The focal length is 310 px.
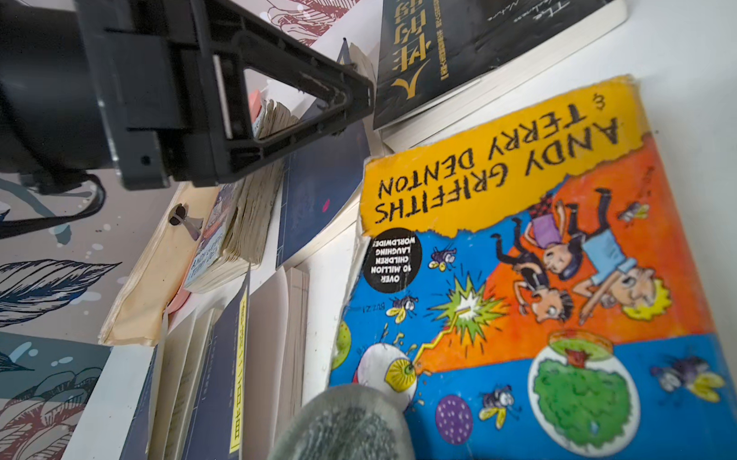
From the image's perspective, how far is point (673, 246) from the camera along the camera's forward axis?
70 millimetres

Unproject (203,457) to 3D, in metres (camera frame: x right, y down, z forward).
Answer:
(-0.094, 0.123, 0.182)

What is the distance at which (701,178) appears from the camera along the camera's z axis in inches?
3.46

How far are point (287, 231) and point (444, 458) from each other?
0.599 feet

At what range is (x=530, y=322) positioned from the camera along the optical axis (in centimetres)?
8.1

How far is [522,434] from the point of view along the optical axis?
0.07 meters

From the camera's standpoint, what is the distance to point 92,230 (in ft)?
1.89

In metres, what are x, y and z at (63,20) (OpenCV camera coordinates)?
(-0.108, -0.069, 0.118)

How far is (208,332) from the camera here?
244mm

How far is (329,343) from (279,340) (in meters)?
0.03

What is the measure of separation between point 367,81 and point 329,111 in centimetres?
2.8

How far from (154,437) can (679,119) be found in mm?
348

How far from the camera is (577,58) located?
0.446 ft

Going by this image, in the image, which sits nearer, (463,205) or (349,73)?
(463,205)

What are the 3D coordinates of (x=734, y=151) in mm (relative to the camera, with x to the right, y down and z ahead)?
(109, -22, 84)

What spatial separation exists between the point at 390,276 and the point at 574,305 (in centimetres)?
6.3

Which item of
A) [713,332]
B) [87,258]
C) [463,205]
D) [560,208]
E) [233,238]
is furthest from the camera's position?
[87,258]

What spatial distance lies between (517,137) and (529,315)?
64 millimetres

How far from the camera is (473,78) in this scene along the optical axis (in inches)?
6.15

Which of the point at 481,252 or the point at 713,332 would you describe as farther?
the point at 481,252

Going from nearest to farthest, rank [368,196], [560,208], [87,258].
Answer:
[560,208], [368,196], [87,258]

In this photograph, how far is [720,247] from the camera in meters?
0.08

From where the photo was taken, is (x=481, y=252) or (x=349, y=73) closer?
(x=481, y=252)
